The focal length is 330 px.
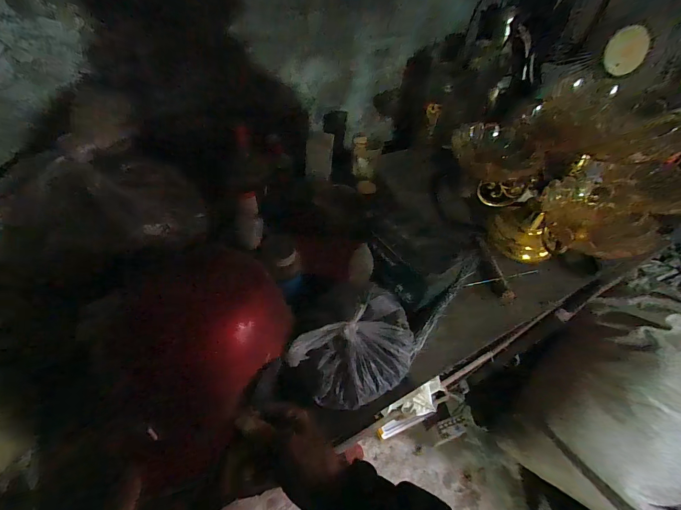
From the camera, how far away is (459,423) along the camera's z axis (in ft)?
3.918

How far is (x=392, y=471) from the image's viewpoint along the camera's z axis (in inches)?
47.95

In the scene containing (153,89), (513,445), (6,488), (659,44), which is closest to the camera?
(6,488)

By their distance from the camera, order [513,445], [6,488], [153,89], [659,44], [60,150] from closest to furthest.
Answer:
[6,488] < [60,150] < [153,89] < [659,44] < [513,445]

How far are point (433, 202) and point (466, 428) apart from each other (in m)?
0.877

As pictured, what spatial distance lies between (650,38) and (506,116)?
285 mm

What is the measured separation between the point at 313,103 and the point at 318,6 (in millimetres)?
173

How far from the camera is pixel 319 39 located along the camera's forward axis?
2.185 ft

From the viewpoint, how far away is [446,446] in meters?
1.208

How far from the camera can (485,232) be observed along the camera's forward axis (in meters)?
0.707

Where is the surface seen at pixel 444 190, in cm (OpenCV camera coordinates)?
(24.9, -15.4, 79.4)

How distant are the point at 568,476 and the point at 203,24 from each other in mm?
1525

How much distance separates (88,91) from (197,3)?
0.220 m

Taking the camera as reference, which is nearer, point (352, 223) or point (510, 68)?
point (352, 223)

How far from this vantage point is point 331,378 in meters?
0.449

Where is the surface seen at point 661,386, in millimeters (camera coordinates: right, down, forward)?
(922, 378, 950)

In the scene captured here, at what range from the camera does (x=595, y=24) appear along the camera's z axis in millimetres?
692

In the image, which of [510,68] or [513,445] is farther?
[513,445]

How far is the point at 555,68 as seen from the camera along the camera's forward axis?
2.477 feet

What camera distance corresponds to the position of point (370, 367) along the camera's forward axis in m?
0.460

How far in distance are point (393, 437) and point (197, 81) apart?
1.267 meters

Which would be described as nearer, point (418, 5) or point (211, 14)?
point (211, 14)

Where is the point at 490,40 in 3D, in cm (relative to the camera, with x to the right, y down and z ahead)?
(36.1, -51.6, 79.7)
